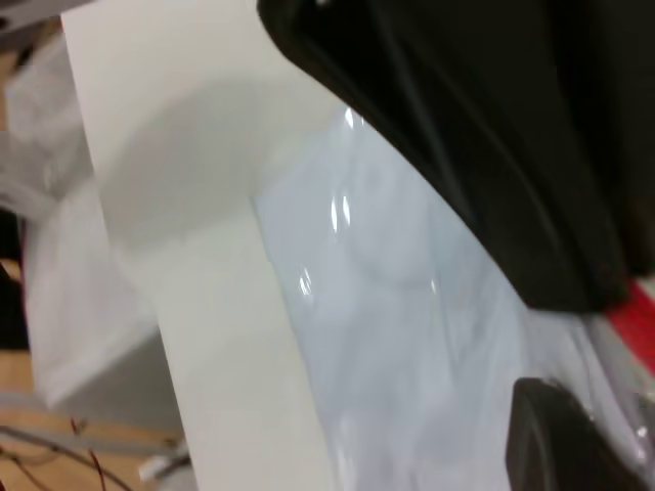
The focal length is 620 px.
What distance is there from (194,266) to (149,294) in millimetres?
41

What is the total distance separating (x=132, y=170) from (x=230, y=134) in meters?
0.10

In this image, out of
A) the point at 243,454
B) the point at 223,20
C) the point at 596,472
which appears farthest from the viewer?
the point at 223,20

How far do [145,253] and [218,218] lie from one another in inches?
2.60

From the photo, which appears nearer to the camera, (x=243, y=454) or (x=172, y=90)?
(x=243, y=454)

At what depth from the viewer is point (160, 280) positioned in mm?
420

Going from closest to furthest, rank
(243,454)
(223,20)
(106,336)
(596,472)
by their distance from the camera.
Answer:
(596,472) → (243,454) → (223,20) → (106,336)

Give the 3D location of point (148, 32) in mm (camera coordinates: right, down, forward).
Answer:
(-143, -181, 518)

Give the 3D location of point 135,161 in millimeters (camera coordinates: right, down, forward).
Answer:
(-141, -68, 475)

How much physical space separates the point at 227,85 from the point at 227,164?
6.5 centimetres

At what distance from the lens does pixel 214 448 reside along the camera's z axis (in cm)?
35.5

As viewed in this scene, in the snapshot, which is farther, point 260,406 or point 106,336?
point 106,336

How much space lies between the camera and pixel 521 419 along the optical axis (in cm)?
10.9

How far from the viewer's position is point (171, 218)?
43.3 centimetres

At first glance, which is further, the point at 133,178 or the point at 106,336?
the point at 106,336

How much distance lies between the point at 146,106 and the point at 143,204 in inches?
3.37

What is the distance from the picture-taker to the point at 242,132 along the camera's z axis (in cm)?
42.2

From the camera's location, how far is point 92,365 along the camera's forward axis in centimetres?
86.2

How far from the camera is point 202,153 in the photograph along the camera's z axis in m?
0.44

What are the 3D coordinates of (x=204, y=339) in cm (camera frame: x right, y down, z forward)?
(-7.2, 5.4, 38.3)

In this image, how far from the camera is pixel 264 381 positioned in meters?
0.35

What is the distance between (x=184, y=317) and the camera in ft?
1.30

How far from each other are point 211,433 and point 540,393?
276 mm
